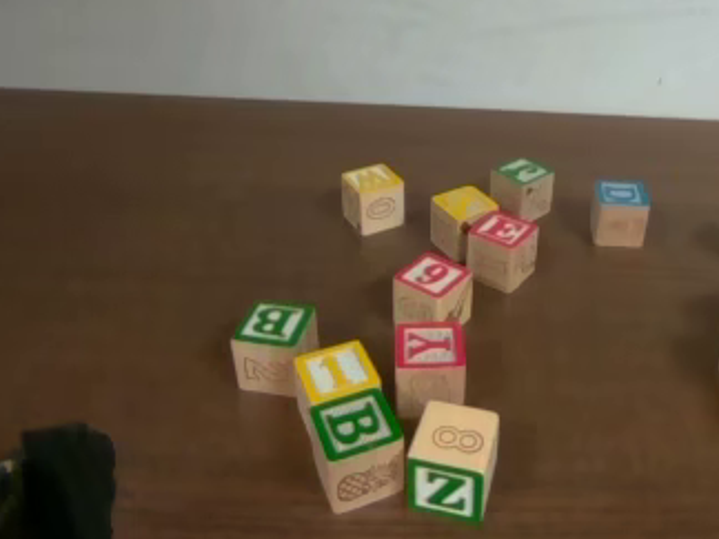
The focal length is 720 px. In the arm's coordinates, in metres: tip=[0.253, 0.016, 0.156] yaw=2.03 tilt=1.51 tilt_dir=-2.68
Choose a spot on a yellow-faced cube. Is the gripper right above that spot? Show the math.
Yellow-faced cube: at (373, 189)
Where the gripper would land: below the image
Offset right in the image: about -0.052 m
Offset up in the image: about 0.318 m
Image right, in the arm's axes = (cos(yaw), sin(yaw)) = (cos(2.03), sin(2.03)) = (-0.443, 0.896)
Image up, in the arm's axes = (-sin(yaw), cos(yaw)) = (-0.896, -0.443)
Move = offset right * image right + offset up * image up = -0.052 * (-0.443, 0.896) + 0.318 * (-0.896, -0.443) = (-0.262, -0.187) m
Goal = tip + move = (0.253, 0.016) + (-0.262, -0.187) = (-0.009, -0.171) m
Length of the move = sqrt((-0.262)^2 + (-0.187)^2) = 0.322 m
Lined up (within 0.02 m)? 0.322 >= 0.02, so no
